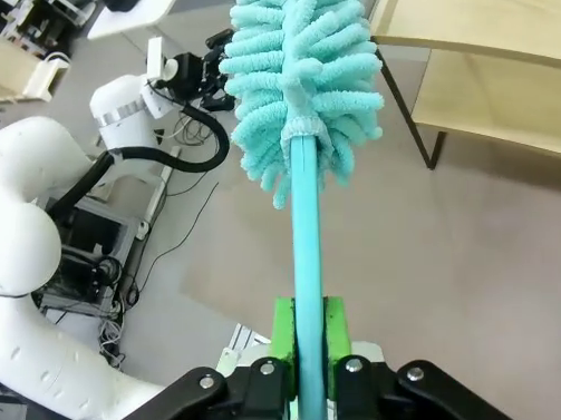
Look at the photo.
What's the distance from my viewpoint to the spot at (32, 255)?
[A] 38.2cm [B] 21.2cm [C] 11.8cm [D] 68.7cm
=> [A] 38.2cm
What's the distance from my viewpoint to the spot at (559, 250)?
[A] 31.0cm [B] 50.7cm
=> [B] 50.7cm
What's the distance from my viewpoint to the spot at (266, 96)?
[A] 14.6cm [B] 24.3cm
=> [A] 14.6cm
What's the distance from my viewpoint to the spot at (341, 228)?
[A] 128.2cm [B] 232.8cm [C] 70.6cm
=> [C] 70.6cm
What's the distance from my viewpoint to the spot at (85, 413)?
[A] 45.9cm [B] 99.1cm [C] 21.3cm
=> [A] 45.9cm
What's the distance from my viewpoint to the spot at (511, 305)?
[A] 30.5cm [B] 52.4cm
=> [B] 52.4cm
